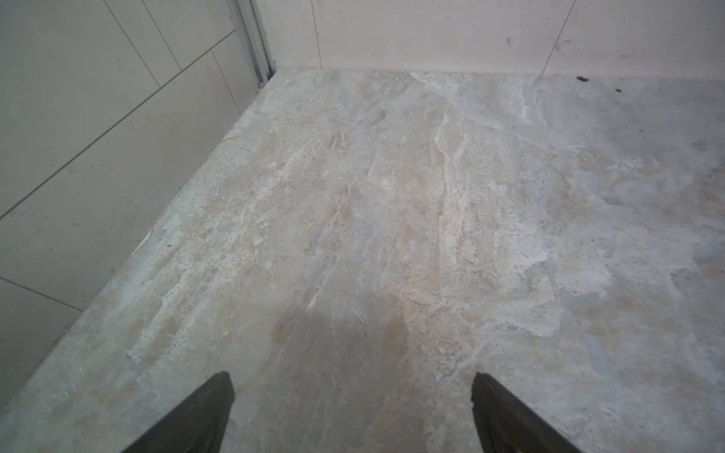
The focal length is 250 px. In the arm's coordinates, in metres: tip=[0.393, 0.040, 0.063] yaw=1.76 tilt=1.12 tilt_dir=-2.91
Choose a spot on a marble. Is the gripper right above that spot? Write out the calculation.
Marble: at (414, 230)
Where the gripper would land: (361, 398)
Error right in the picture ≈ 0.043 m
Error up in the picture ≈ 0.101 m
Picture right, in the arm's axes = (cos(yaw), sin(yaw)) = (cos(1.76), sin(1.76)) = (-0.188, 0.982)
Picture up, in the arm's axes = (-sin(yaw), cos(yaw)) = (-0.982, -0.188)
Move = error right × picture right + error up × picture up = 0.043 × (-0.188, 0.982) + 0.101 × (-0.982, -0.188) = (-0.107, 0.023) m
Goal = tip + move = (0.393, 0.040) + (-0.107, 0.023) = (0.286, 0.063) m
Length of the move = √((-0.107)² + 0.023²) = 0.109 m
Lined up (within 0.02 m)? 0.109 ≥ 0.02, so no
